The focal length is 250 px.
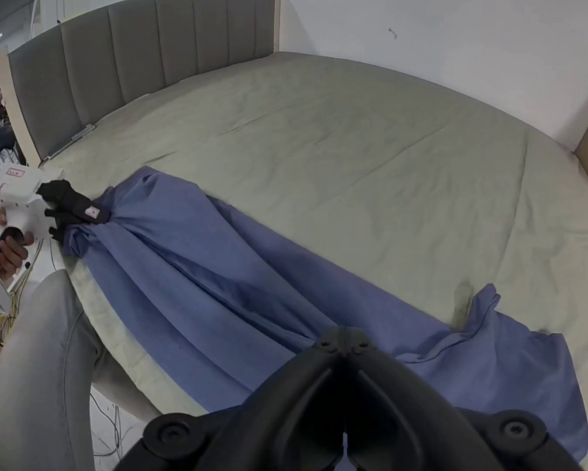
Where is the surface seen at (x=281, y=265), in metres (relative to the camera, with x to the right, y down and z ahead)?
(-0.011, 0.028, 0.226)

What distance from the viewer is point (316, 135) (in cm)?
41.7

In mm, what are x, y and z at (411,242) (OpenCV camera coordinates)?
(132, 9, 261)

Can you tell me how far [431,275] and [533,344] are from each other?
14.2 cm

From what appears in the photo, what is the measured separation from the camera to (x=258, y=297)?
8.12 inches

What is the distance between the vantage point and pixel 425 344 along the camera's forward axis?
7.06 inches

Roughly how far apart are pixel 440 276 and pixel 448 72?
0.969 m

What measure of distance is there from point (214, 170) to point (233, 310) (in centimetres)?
22.8

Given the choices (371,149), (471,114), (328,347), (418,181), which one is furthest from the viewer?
(471,114)

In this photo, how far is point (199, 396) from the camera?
6.44 inches

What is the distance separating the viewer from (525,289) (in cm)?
20.6

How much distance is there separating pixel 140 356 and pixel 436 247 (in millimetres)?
328

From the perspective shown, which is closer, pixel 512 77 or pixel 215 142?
pixel 215 142

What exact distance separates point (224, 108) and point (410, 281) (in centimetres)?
51.9

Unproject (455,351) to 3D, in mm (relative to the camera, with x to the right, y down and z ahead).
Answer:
(130, 100, 164)

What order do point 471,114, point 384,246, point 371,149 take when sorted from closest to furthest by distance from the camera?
point 384,246, point 371,149, point 471,114

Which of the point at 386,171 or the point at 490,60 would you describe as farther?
the point at 490,60

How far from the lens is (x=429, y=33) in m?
0.662

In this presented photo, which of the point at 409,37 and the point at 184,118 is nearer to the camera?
the point at 184,118

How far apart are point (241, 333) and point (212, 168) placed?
260 mm

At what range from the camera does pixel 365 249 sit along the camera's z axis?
258 millimetres

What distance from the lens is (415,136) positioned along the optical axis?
0.429m

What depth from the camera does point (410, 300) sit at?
0.217 m
